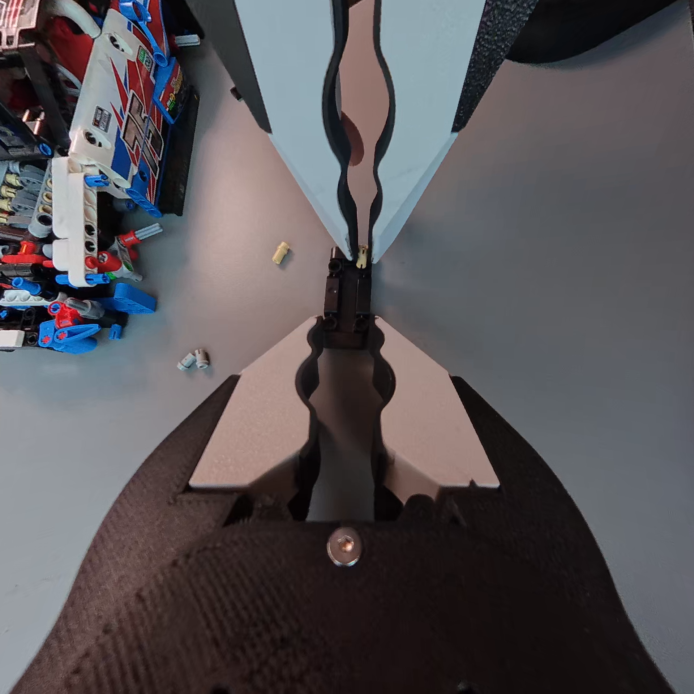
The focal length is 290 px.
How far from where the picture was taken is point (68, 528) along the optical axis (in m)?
0.144

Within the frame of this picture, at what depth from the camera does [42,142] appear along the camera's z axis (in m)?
0.138

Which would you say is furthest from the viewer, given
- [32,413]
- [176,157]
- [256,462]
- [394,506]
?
[176,157]

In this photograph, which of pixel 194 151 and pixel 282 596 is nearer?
pixel 282 596

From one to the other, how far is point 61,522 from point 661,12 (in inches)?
18.06

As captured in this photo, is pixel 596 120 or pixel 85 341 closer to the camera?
pixel 85 341

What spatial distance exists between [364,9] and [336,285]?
0.218 metres

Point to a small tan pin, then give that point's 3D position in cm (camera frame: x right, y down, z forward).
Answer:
(362, 259), at (0.8, -4.5, 14.8)

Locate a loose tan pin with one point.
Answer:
[281,252]

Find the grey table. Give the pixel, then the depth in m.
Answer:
(544,262), 0.156 m

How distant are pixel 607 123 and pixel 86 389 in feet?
1.101

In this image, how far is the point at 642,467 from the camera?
0.426 feet

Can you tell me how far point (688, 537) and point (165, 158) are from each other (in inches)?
13.37

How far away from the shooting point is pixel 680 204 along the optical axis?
0.513ft

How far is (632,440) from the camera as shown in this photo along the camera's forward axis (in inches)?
5.22

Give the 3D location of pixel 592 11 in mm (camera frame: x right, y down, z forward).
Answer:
(144, -196, 170)

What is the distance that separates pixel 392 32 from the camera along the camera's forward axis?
75 millimetres

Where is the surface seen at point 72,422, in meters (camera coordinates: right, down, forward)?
(-0.148, 0.041, 0.157)

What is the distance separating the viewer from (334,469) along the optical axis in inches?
5.54

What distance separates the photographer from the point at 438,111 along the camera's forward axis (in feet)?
0.287
